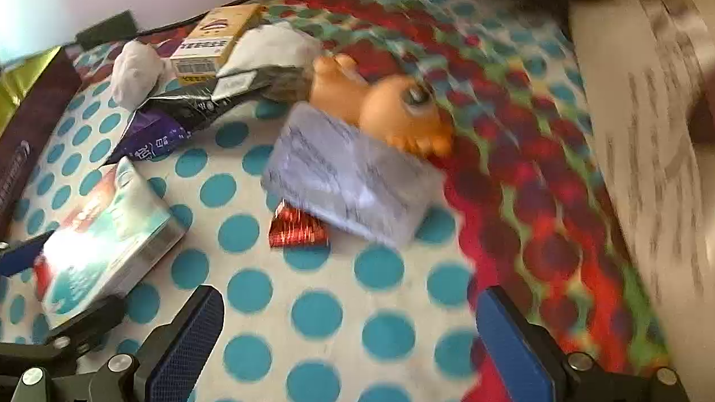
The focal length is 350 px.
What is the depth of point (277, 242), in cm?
17.3
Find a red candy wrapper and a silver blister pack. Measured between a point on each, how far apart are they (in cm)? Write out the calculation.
Red candy wrapper: pixel (294, 232), depth ~ 16.9 cm
Silver blister pack: pixel (351, 184), depth ~ 16.0 cm
Gap in the image plane ~ 3.6 cm
Depth gap = 16.9 - 16.0 = 0.9 cm
Total distance = sqrt(gap in the image plane**2 + depth gap**2) = sqrt(3.6**2 + 0.9**2) = 3.7 cm
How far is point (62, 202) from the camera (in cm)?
20.2
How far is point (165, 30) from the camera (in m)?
0.323
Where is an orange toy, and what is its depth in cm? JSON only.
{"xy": [385, 99], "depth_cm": 16.8}
